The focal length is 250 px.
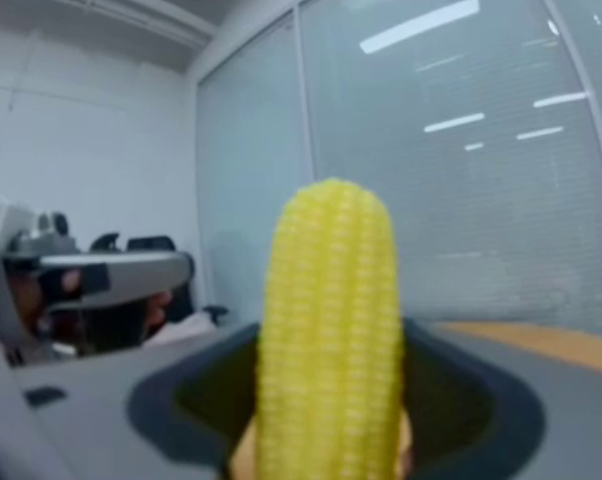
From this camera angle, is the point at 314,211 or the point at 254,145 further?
the point at 254,145

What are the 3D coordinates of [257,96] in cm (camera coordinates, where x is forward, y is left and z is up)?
(129.0, 27.0, 82.5)

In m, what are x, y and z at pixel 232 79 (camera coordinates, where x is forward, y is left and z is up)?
(1.437, 0.482, 1.053)

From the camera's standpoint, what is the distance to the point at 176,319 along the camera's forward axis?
1.625m

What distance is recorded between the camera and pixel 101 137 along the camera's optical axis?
4.823 ft

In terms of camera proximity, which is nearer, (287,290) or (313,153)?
(287,290)

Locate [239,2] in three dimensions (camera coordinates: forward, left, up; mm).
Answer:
(1375, 529, 1774)

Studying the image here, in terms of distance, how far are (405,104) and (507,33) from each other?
45.5 centimetres

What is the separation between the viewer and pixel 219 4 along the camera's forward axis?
1550 mm

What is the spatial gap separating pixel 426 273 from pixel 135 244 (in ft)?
5.745

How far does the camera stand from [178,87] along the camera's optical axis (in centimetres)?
188.8

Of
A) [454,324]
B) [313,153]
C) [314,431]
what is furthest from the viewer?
[313,153]

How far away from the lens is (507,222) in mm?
616

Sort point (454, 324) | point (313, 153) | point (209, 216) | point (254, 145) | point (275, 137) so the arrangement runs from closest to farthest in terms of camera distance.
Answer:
point (454, 324)
point (313, 153)
point (275, 137)
point (254, 145)
point (209, 216)

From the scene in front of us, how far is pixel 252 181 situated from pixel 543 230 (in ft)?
4.376

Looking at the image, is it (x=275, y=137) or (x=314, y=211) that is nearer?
(x=314, y=211)

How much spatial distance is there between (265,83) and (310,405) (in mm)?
1505

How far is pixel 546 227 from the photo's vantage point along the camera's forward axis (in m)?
0.536

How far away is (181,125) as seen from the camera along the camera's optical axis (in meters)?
1.916

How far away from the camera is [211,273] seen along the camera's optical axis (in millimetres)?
1775

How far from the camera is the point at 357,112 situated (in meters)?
0.903

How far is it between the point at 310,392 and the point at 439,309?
0.877 metres

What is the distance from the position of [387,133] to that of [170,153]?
1.750m
